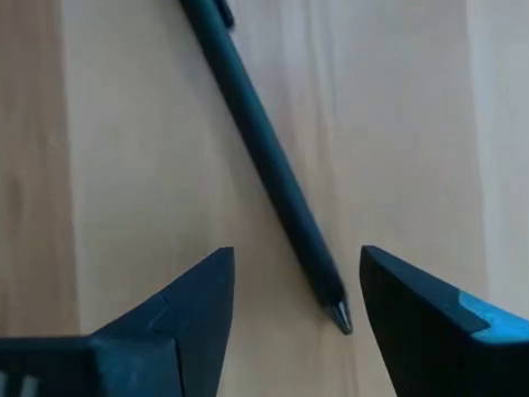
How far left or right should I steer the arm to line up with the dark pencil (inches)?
1.1 inches left

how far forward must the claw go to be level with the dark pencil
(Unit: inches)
1.2 inches

